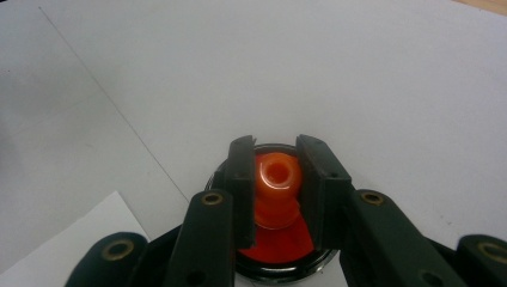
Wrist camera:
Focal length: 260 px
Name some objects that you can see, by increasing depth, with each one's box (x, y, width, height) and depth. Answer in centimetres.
- black and red dish: [236, 144, 101, 141], 10.8 cm
- white paper sheet: [0, 191, 147, 96], 12.4 cm

